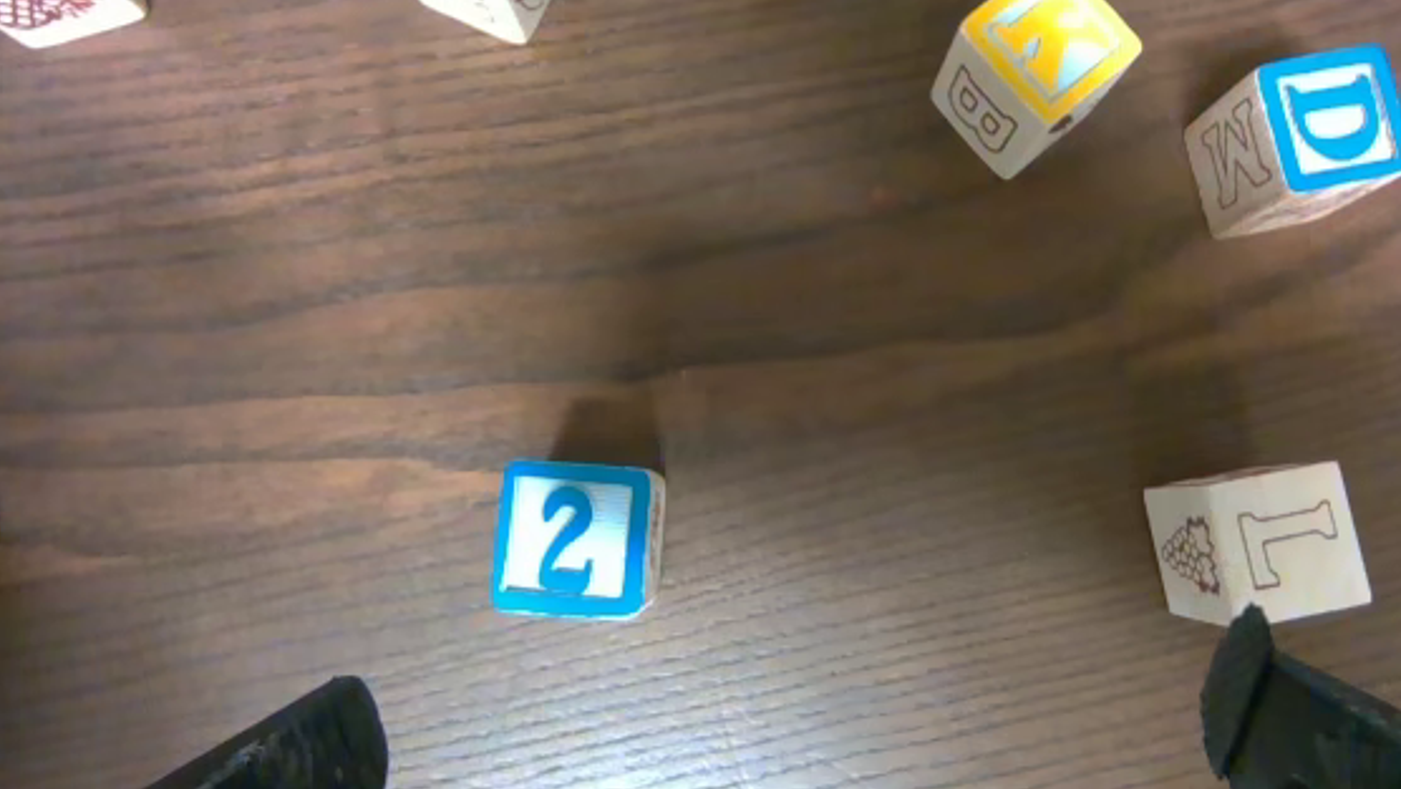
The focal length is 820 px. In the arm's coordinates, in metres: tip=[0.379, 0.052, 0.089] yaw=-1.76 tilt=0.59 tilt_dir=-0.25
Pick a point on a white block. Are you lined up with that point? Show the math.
White block: pixel (1253, 530)
Spot straight below the gripper: (761, 652)
Error right in the picture ~ 0.101 m
Error up in the picture ~ 0.027 m
Picture right, in the arm's axes = (cos(yaw), sin(yaw)) = (cos(-1.76), sin(-1.76)) = (-0.188, -0.982)
Picture up, in the arm's axes = (-sin(yaw), cos(yaw)) = (0.982, -0.188)
Move = error right * picture right + error up * picture up = 0.101 * (-0.188, -0.982) + 0.027 * (0.982, -0.188) = (0.008, -0.104) m
Target = tip + move = (0.379, 0.052) + (0.008, -0.104) = (0.387, -0.052) m
Distance to move = sqrt(0.008**2 + (-0.104)**2) = 0.104 m
Lined up (within 0.02 m)? 0.104 >= 0.02, so no
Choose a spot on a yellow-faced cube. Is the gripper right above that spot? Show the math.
Yellow-faced cube: pixel (1046, 46)
Spot straight below the gripper: (761, 652)
Error right in the picture ~ 0.059 m
Error up in the picture ~ 0.132 m
Picture right, in the arm's axes = (cos(yaw), sin(yaw)) = (cos(-1.76), sin(-1.76)) = (-0.188, -0.982)
Picture up, in the arm's axes = (-sin(yaw), cos(yaw)) = (0.982, -0.188)
Move = error right * picture right + error up * picture up = 0.059 * (-0.188, -0.982) + 0.132 * (0.982, -0.188) = (0.119, -0.083) m
Target = tip + move = (0.379, 0.052) + (0.119, -0.083) = (0.498, -0.031) m
Distance to move = sqrt(0.119**2 + (-0.083)**2) = 0.145 m
Lined up (within 0.02 m)? 0.145 >= 0.02, so no
